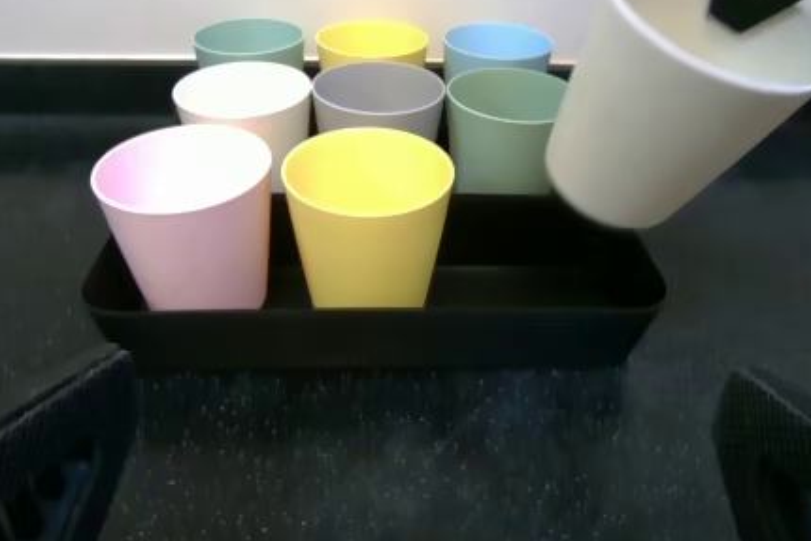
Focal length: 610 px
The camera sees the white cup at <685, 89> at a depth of 17 cm.
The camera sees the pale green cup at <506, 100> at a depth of 37 cm.
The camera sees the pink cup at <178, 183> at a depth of 29 cm.
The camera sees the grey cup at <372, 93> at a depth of 38 cm.
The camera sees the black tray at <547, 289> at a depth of 33 cm.
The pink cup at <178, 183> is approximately 7 cm in width.
